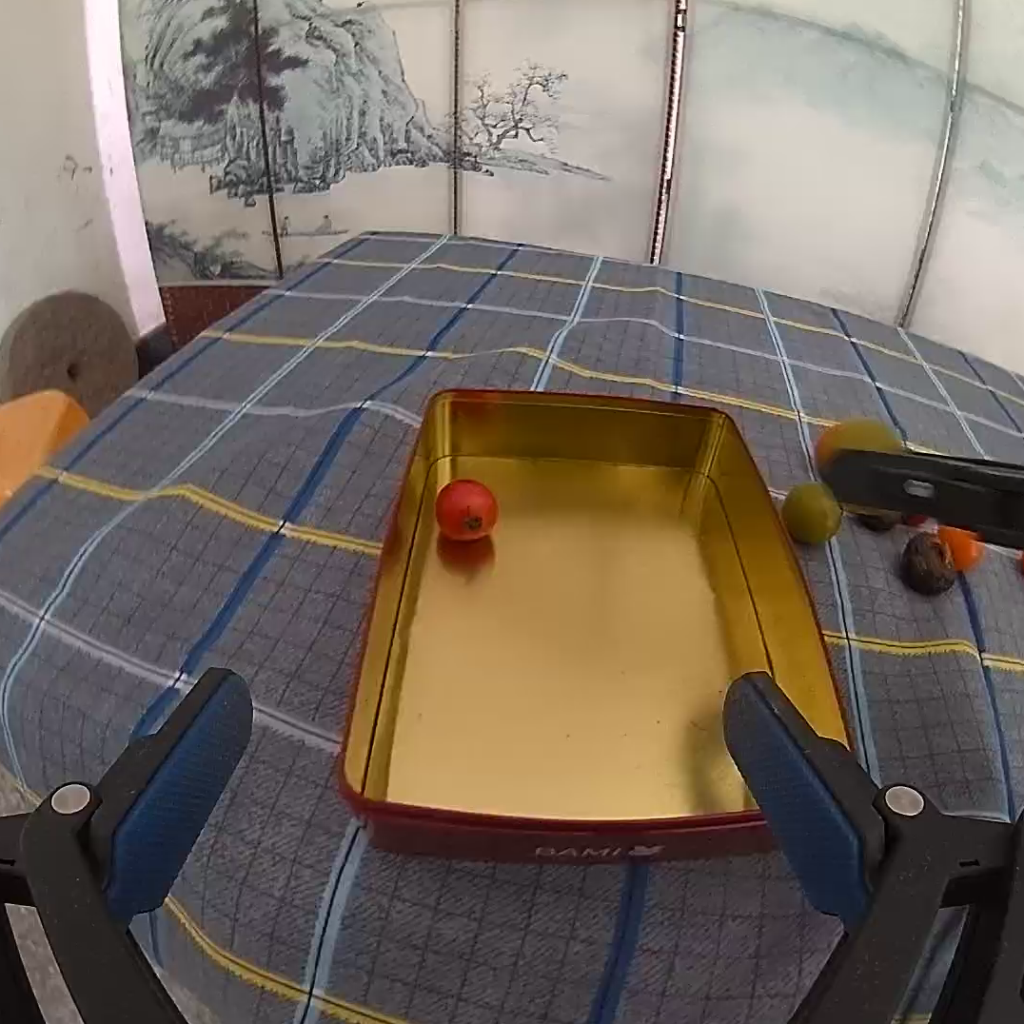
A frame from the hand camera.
Question: The small red fruit at (463,507) width in mm?
Answer: 30 mm.

Question: distance camera the small red fruit at (463,507)
I need it in mm.
Answer: 282 mm.

Question: Compute the depth of the dark brown wrinkled fruit at (929,572) in camera coordinates. I need it in mm.
Answer: 264 mm.

